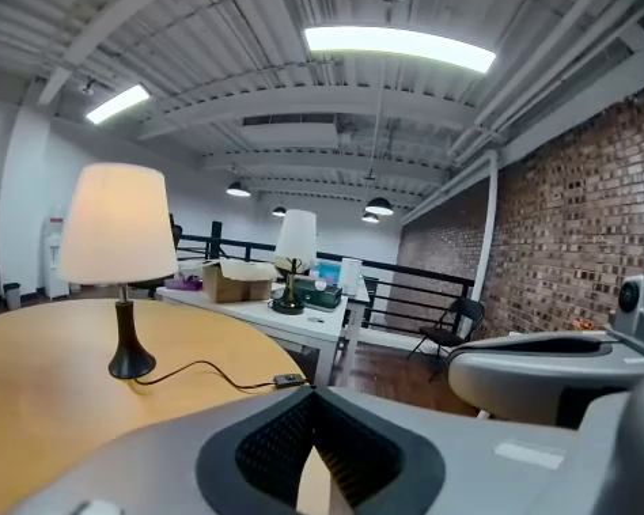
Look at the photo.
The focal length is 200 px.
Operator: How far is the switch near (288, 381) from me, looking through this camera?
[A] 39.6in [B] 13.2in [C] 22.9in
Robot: [B] 13.2in
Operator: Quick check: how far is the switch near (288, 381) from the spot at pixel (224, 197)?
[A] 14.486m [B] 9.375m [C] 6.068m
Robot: [C] 6.068m
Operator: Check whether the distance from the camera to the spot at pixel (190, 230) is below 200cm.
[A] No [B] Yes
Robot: [A] No
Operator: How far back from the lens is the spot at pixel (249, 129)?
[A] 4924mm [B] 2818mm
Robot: [B] 2818mm
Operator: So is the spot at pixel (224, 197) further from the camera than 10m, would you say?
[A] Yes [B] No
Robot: [B] No
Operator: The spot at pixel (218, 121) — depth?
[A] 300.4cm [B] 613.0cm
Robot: [A] 300.4cm
